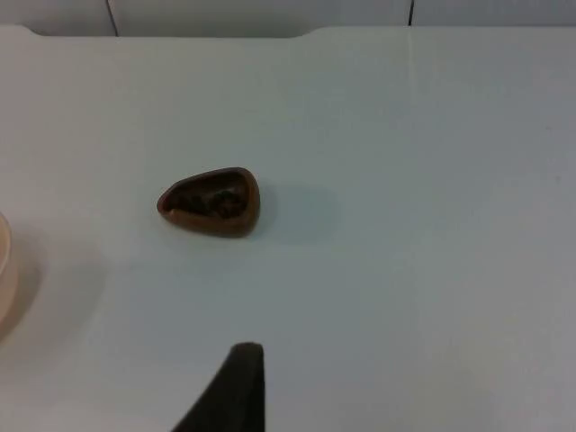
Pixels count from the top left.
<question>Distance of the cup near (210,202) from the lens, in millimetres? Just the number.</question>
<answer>517</answer>
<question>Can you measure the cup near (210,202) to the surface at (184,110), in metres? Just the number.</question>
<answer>0.160</answer>
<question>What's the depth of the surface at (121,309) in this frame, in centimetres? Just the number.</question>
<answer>45.5</answer>
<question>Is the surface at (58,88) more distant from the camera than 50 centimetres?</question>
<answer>yes</answer>
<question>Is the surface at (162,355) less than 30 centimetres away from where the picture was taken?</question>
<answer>no</answer>
